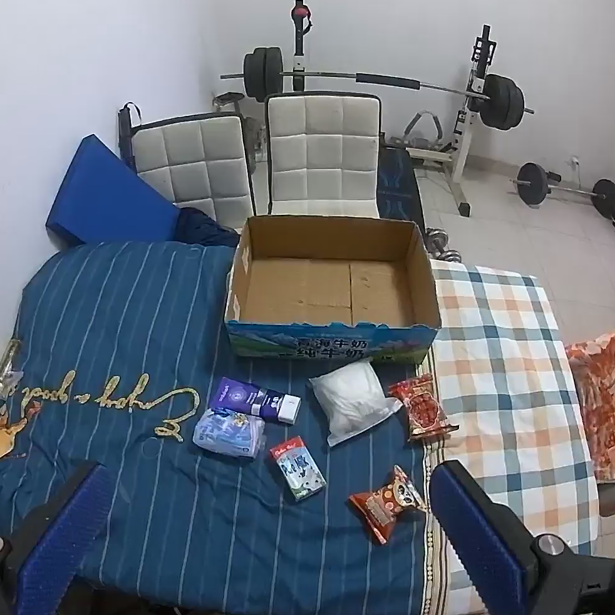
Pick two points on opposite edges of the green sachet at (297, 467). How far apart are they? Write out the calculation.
Real span: about 9.0 cm
Opposite edges: (283, 442), (313, 494)
Span in pixels = sqrt((313 - 283)^2 + (494 - 442)^2) = 60 px
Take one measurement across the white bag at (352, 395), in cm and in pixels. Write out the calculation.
Real span: about 10.7 cm
Opposite edges: (339, 368), (368, 429)
Span in pixels = sqrt((368 - 339)^2 + (429 - 368)^2) = 68 px
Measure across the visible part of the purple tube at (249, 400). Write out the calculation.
Real span: about 14.6 cm
Opposite edges: (214, 391), (297, 414)
Span in pixels = sqrt((297 - 214)^2 + (414 - 391)^2) = 86 px
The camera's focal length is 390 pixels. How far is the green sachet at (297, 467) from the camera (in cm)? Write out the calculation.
Depth = focal length * real span / span in pixels = 390 * 9.0 / 60 = 58.5 cm
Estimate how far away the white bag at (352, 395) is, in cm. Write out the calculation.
Depth = focal length * real span / span in pixels = 390 * 10.7 / 68 = 61.4 cm
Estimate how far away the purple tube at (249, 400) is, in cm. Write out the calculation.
Depth = focal length * real span / span in pixels = 390 * 14.6 / 86 = 66.2 cm
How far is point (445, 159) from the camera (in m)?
2.081
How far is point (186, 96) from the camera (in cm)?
146.1
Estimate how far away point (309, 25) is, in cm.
147.1
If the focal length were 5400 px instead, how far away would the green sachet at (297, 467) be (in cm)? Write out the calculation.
Depth = focal length * real span / span in pixels = 5400 * 9.0 / 60 = 810.0 cm
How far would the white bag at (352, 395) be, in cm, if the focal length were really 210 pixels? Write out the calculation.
Depth = focal length * real span / span in pixels = 210 * 10.7 / 68 = 33.0 cm
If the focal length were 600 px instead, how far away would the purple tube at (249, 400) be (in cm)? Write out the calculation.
Depth = focal length * real span / span in pixels = 600 * 14.6 / 86 = 101.9 cm
